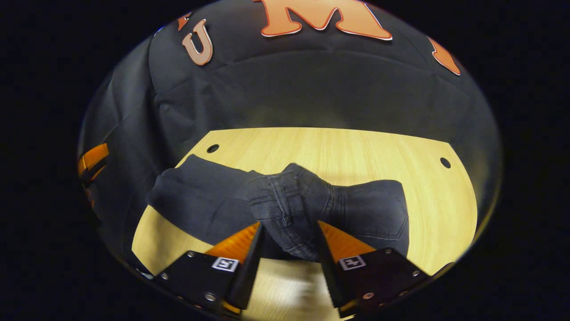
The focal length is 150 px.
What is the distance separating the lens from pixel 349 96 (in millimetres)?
346

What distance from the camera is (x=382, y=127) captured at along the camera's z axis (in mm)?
389

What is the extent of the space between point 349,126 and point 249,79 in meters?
0.387

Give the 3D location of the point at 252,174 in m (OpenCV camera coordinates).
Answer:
(-0.086, 0.030, 0.362)

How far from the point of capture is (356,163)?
341 millimetres

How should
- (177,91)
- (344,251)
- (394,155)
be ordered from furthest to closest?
1. (177,91)
2. (394,155)
3. (344,251)

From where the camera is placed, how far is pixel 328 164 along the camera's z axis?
355 millimetres

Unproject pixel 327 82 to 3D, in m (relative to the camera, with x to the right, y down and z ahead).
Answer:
(0.120, -0.266, 0.333)

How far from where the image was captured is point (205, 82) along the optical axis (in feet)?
1.414

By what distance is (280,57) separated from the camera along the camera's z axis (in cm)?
29.8

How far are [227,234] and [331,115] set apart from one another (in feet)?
1.544

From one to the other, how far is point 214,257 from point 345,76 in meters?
0.467

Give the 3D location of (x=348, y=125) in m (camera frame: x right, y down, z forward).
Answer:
(0.215, -0.150, 0.434)

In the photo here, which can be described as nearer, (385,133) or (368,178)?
(368,178)

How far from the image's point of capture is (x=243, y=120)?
0.552 m

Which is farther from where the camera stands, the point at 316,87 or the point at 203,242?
the point at 316,87

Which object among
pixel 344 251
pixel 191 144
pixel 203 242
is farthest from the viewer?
pixel 191 144

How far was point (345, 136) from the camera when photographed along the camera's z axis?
0.440 m

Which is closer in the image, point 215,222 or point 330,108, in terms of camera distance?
point 215,222

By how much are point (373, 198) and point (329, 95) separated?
1.123 feet

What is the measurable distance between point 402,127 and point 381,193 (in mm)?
341

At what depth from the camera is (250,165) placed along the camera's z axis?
1.316ft

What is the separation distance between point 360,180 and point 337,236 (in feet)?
0.763
